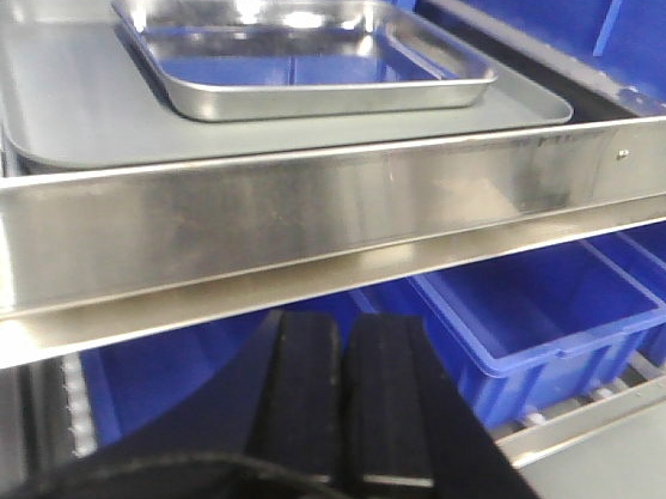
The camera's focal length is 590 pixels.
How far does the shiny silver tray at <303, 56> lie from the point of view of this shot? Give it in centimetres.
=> Somewhere near 46.8 cm.
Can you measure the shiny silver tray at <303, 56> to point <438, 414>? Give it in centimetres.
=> ~42.3 cm
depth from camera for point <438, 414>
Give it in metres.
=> It's roughly 0.086 m from the lens.
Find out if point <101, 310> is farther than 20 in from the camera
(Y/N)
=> N
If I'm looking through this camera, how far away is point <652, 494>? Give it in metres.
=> I'd estimate 1.169 m.
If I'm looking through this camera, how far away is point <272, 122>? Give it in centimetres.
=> Point <272, 122> sits about 33.5 cm away.
